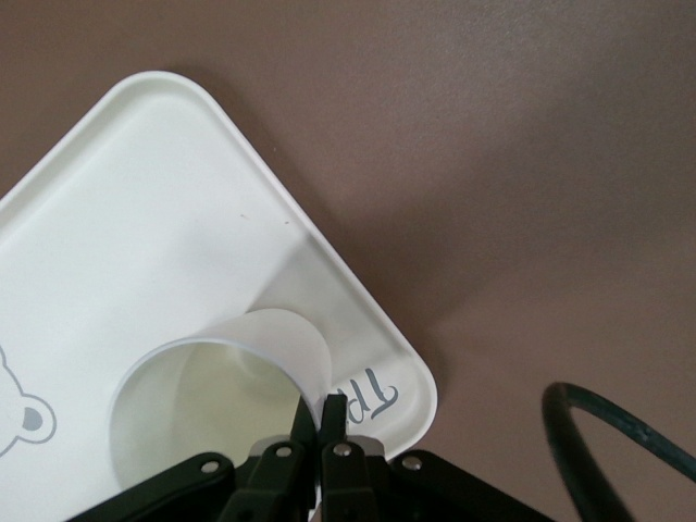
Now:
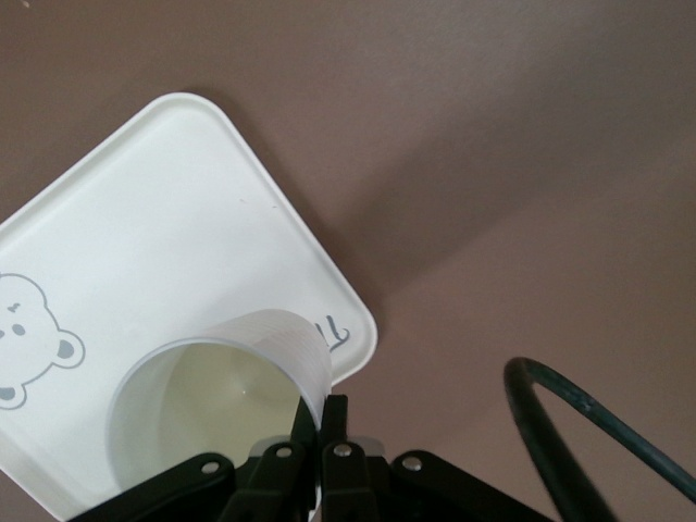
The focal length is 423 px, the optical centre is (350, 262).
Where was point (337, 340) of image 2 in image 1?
[382, 402]
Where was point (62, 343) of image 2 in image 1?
[27, 411]
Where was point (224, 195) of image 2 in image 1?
[219, 209]
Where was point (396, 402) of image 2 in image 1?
hidden
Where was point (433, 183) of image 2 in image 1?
[508, 176]
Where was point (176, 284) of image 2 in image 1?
[164, 331]
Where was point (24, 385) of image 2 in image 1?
out of view
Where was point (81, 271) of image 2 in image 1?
[45, 317]
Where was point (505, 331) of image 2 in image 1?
[621, 383]
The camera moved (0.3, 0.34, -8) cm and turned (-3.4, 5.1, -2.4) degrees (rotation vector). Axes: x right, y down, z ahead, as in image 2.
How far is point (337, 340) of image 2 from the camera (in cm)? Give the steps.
Match in image 1: (382, 402)
Lens distortion: small
Without the rotation = (382, 402) rotated by (3.4, -5.1, 2.4) degrees = (339, 375)
Parallax in y = 375 - 340 = 35 px
Pixels from centre = 375 - 262 = 113 px
Depth = (focal length * move down - pixels from centre * move ahead) / parallax = (423 * 0.34 - 113 * (-8)) / 35 = (143.82 - (-904)) / 35 = 1047.82 / 35 = 29.9 cm
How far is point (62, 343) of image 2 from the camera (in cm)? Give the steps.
Match in image 1: (27, 411)
Lens distortion: small
Without the rotation = (27, 411) rotated by (3.4, -5.1, 2.4) degrees = (-36, 378)
Parallax in x = -36 - 62 = -98 px
Pixels from centre = -36 - 350 = -386 px
Depth = (focal length * move right - pixels from centre * move ahead) / parallax = (423 * 0.3 - (-386) * (-8)) / (-98) = (126.9 - 3088) / (-98) = -2961.1 / (-98) = 30.2 cm
